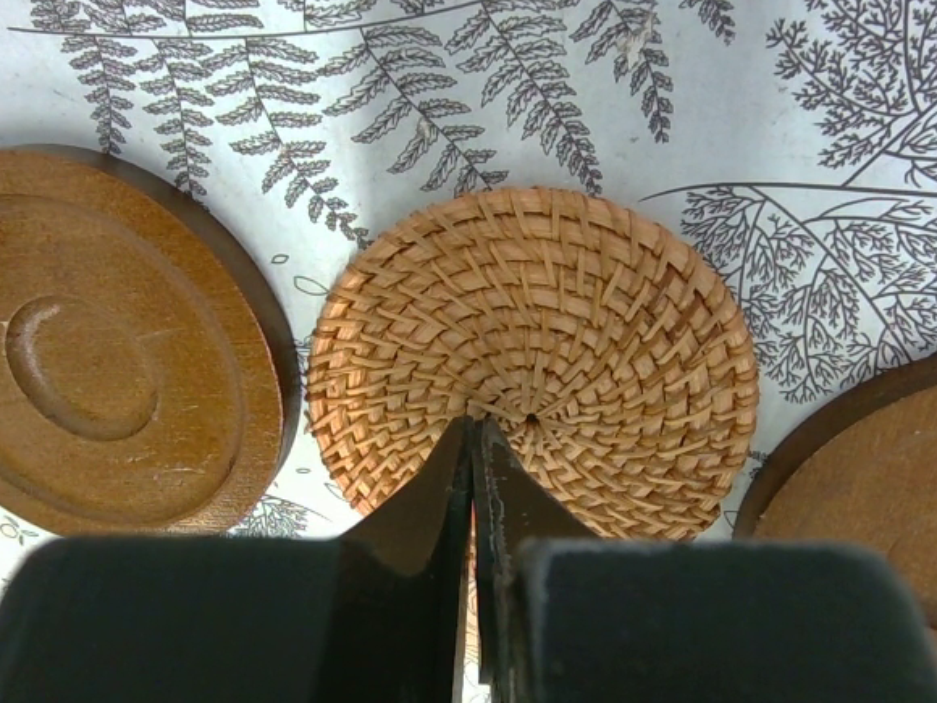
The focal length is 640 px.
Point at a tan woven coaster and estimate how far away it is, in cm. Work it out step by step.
Pixel: (545, 311)
Edge pixels: (314, 338), (754, 378)
Size in pixels = √((754 − 314)² + (378 − 338)²) = 442 px
Physical size ≈ 9.9 cm
Depth = focal length × physical size / size in pixels = 640 × 9.9 / 442 = 14.3 cm
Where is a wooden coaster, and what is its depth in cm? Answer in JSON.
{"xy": [125, 361], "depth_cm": 15.8}
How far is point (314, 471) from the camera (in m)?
0.171
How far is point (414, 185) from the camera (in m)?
0.136
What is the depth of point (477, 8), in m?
0.121
